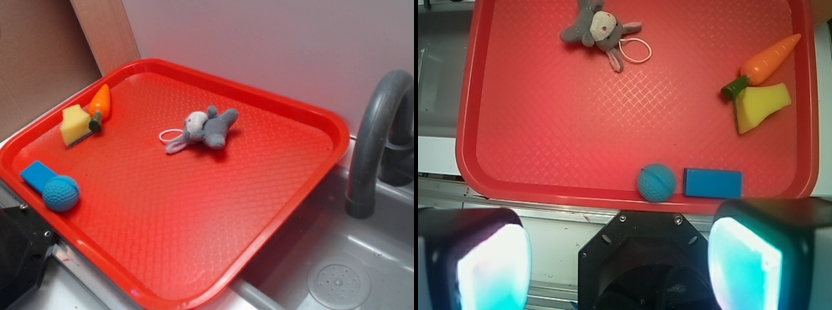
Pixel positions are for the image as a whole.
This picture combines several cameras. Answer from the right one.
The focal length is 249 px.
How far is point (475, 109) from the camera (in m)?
0.29
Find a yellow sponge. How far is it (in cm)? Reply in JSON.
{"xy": [761, 106], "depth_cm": 25.4}
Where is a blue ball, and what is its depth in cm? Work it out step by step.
Location: (656, 182)
Endpoints: (637, 183), (676, 183)
Apparent size = 676 - 637 = 39 px
True size: about 3.8 cm
Distance from the camera = focal length * true size / apparent size = 249 * 3.8 / 39 = 24.3 cm
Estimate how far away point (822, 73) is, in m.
0.28
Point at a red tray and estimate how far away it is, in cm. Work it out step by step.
Location: (496, 124)
Endpoints: (465, 71), (816, 92)
Apparent size = sqrt((816 - 465)^2 + (92 - 71)^2) = 352 px
True size: about 40.2 cm
Distance from the camera = focal length * true size / apparent size = 249 * 40.2 / 352 = 28.4 cm
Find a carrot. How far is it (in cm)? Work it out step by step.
Location: (768, 61)
Endpoints: (754, 55), (770, 75)
Apparent size = sqrt((770 - 754)^2 + (75 - 55)^2) = 26 px
True size: about 2.8 cm
Distance from the camera = focal length * true size / apparent size = 249 * 2.8 / 26 = 26.8 cm
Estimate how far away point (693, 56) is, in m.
0.28
